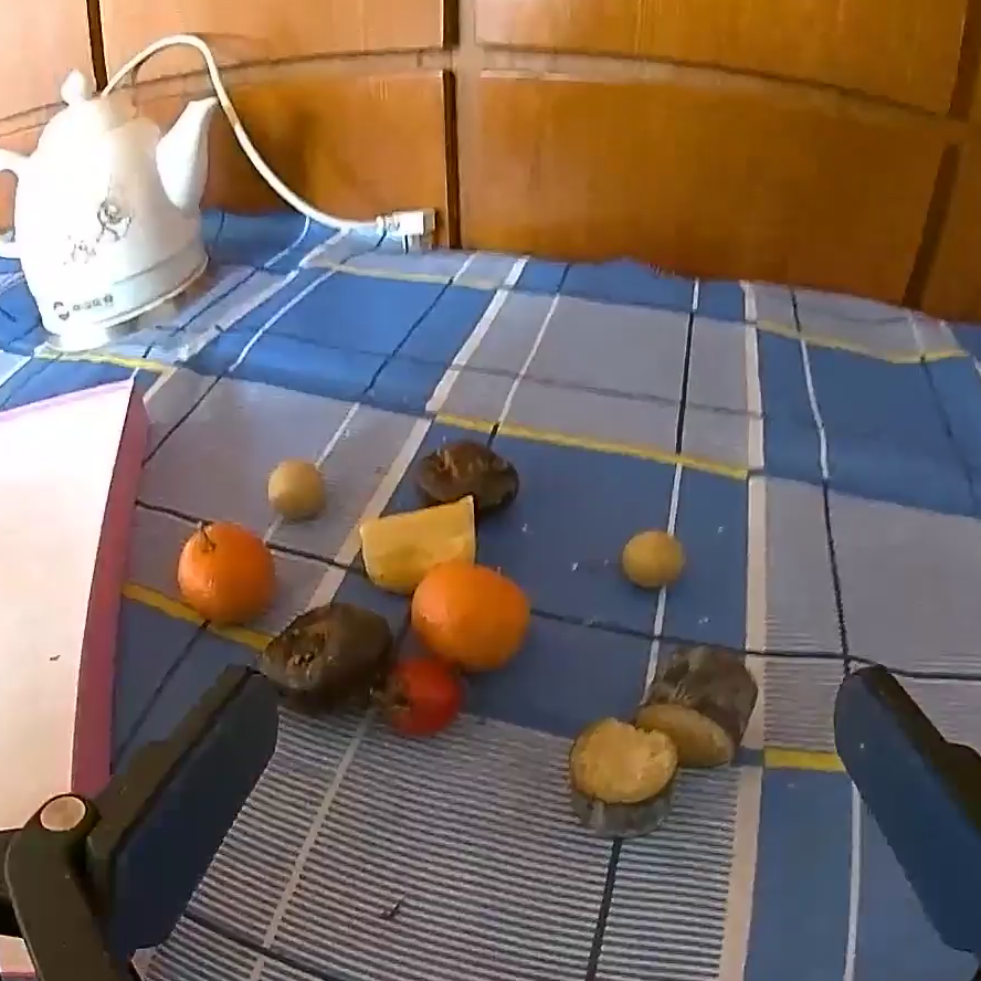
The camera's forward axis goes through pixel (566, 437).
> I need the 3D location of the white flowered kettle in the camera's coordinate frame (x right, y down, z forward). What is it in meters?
(-0.309, -0.159, 0.374)
